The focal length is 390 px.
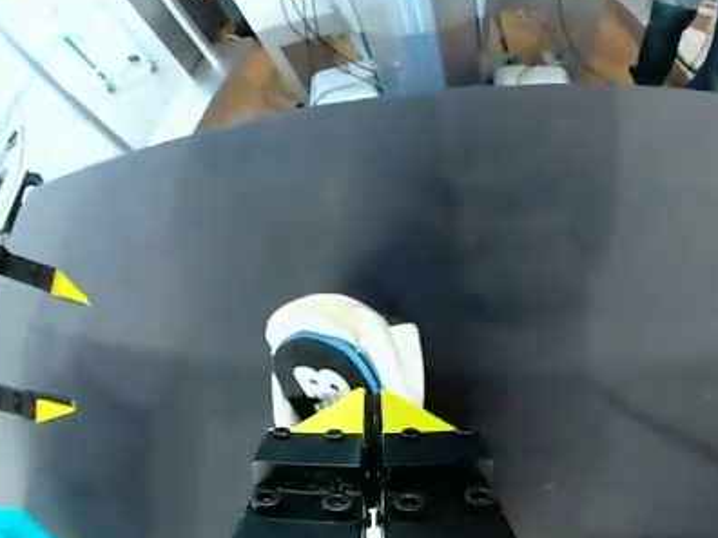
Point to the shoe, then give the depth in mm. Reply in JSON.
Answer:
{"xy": [321, 348], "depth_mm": 205}

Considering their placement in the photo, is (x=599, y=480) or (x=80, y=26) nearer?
(x=599, y=480)

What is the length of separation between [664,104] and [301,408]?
45.9 cm

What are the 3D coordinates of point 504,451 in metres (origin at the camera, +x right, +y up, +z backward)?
(0.107, -0.139, -0.249)

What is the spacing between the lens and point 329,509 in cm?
6.7

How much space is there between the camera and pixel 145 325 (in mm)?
391

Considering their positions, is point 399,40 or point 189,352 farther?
point 399,40

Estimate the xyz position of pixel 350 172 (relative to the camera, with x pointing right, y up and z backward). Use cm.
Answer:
(-0.8, 9.6, -37.5)

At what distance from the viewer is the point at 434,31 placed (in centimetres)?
57.2

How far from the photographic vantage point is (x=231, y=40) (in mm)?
1833

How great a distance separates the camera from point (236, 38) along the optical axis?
71.63 inches

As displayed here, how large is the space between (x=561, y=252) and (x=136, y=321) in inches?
17.71

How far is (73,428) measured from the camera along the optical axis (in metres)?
0.378

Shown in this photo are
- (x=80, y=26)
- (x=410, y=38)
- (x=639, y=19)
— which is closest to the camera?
(x=410, y=38)

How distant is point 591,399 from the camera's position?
0.789 feet

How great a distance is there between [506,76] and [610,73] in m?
0.649

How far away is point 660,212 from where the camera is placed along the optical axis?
0.868 ft

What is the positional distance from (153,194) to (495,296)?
0.444 metres
